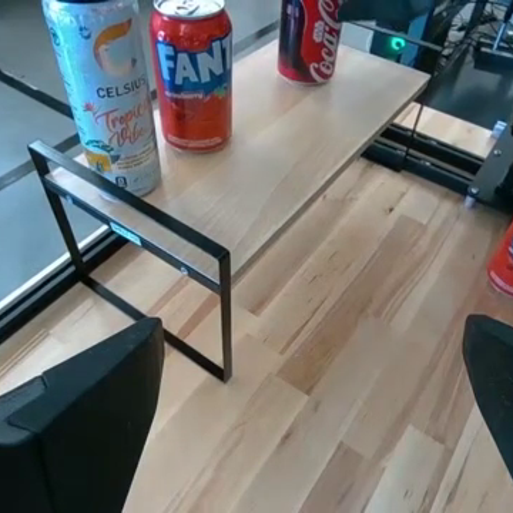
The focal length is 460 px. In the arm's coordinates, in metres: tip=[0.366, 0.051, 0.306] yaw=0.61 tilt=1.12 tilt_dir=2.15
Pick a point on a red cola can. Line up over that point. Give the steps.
Red cola can: pixel (312, 27)
Spot straight below the gripper: below the image
Gap right in the image: about 0.032 m
Gap up in the image: about 0.437 m
Image right, in the arm's axes = (cos(yaw), sin(yaw)) = (cos(0.61), sin(0.61)) = (0.820, 0.573)
Image up, in the arm's axes = (-sin(yaw), cos(yaw)) = (-0.573, 0.820)
Move = gap right * image right + gap up * image up = 0.032 * (0.820, 0.573) + 0.437 * (-0.573, 0.820) = (-0.224, 0.377) m
Target = tip + move = (0.366, 0.051) + (-0.224, 0.377) = (0.142, 0.428) m
Distance to move = sqrt((-0.224)^2 + 0.377^2) = 0.439 m
Lined up to begin with (within 0.02 m)? 0.439 >= 0.02, so no
